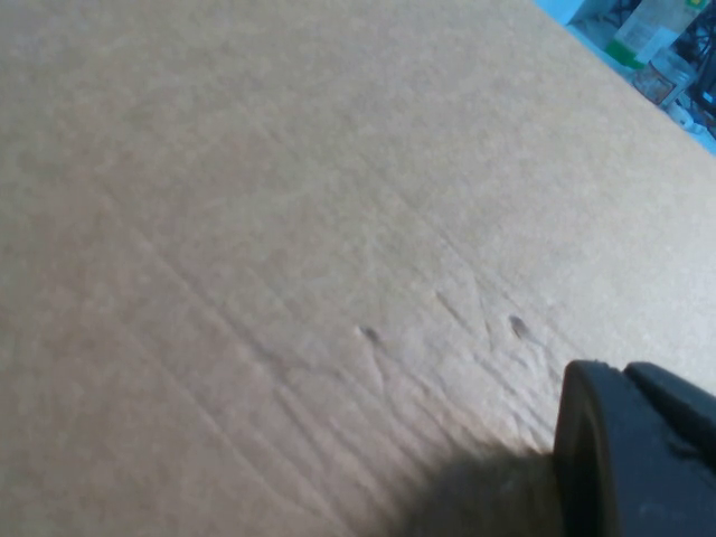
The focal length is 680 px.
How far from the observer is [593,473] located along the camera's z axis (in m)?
0.090

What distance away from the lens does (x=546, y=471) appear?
12.0 centimetres

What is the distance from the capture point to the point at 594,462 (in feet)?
0.297

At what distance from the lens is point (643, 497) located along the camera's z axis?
7.3cm

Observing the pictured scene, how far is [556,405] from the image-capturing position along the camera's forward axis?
0.432 feet

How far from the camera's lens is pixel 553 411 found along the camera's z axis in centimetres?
13.1

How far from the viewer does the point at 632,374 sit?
0.109 m

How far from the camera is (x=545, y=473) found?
0.393 feet

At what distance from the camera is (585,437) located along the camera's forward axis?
0.097 metres
